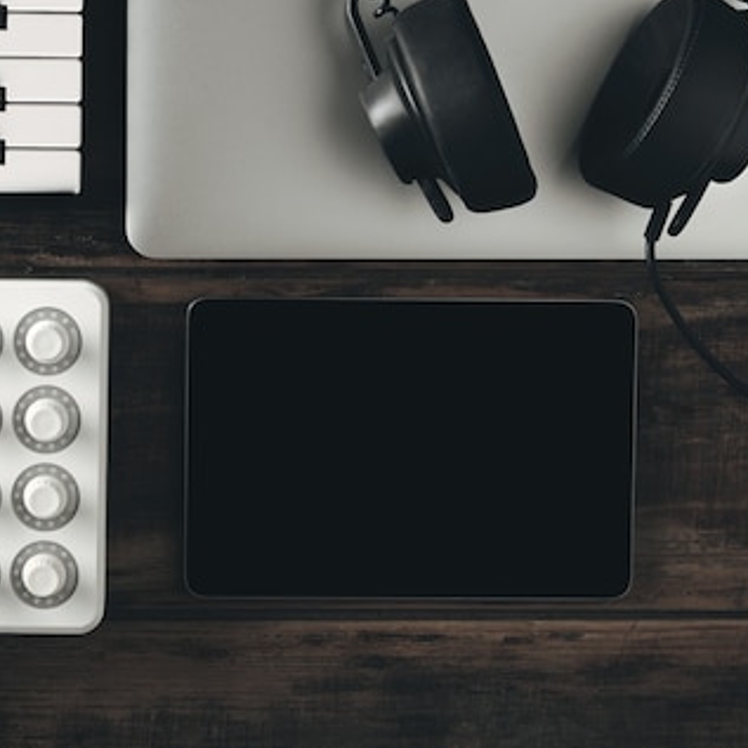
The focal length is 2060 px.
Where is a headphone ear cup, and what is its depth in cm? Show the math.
Pixel: (449, 109)
Edges: (411, 5), (484, 211)
Span in pixels = √((484 − 411)² + (211 − 5)²) = 219 px
Actual span ≈ 9.2 cm
Depth = focal length × actual span / span in pixels = 2060 × 9.2 / 219 = 86.5 cm
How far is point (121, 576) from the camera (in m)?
0.97
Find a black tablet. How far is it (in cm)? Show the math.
Pixel: (409, 447)
Edges: (187, 447), (631, 451)
Span in pixels = √((631 − 187)² + (451 − 447)²) = 444 px
Actual span ≈ 20.5 cm
Depth = focal length × actual span / span in pixels = 2060 × 20.5 / 444 = 95.1 cm
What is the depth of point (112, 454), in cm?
96.8
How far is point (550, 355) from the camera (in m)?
0.95
